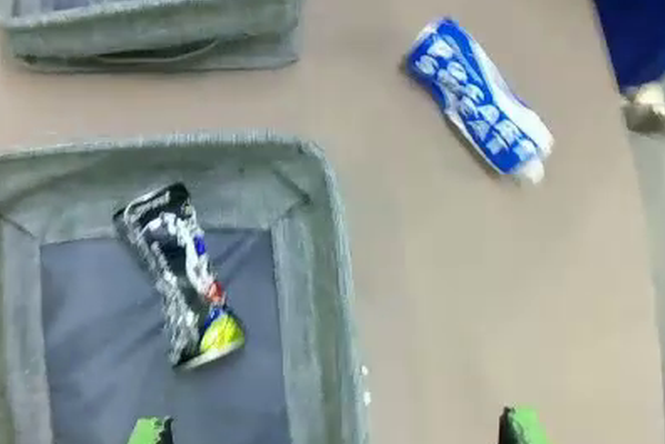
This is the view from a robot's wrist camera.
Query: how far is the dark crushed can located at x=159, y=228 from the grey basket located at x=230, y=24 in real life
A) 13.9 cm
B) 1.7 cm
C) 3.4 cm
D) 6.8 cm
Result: A
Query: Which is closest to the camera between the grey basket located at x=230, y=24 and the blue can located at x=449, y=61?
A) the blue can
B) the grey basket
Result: B
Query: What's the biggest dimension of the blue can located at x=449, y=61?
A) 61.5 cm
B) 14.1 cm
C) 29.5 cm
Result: B
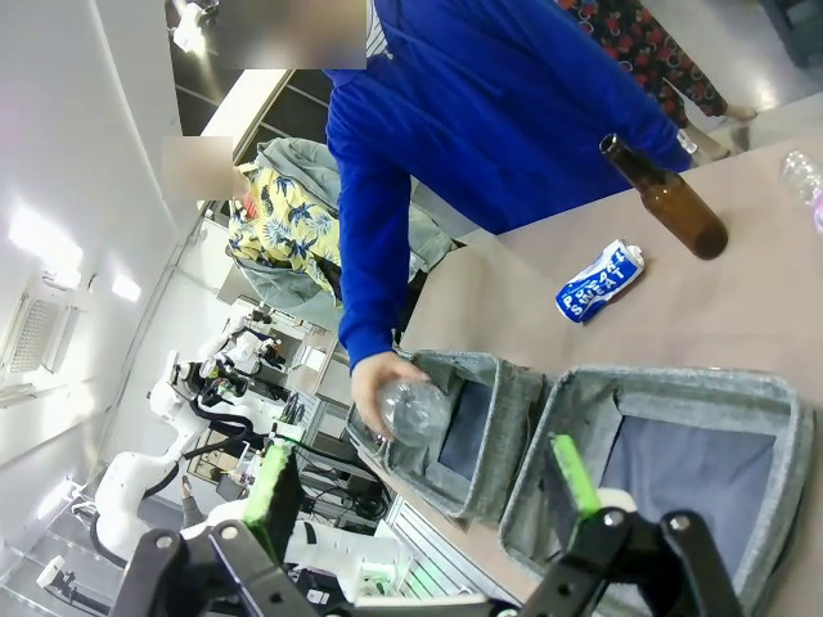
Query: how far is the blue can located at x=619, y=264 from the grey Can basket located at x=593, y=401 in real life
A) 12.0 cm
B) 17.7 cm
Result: B
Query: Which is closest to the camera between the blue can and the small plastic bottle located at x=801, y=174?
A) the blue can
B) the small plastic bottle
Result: B
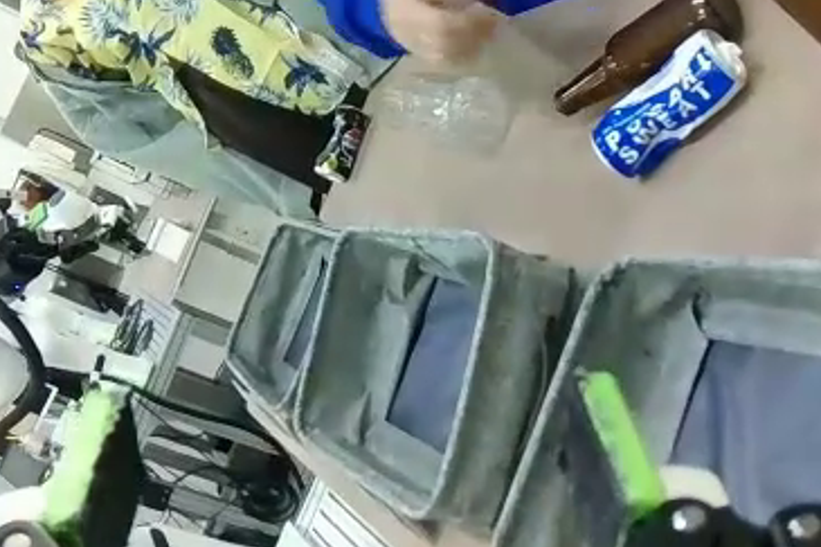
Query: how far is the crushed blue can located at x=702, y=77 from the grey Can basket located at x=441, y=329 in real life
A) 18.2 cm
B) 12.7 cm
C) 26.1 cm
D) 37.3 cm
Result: D
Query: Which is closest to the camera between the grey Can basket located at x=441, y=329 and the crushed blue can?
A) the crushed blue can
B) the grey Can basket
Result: A
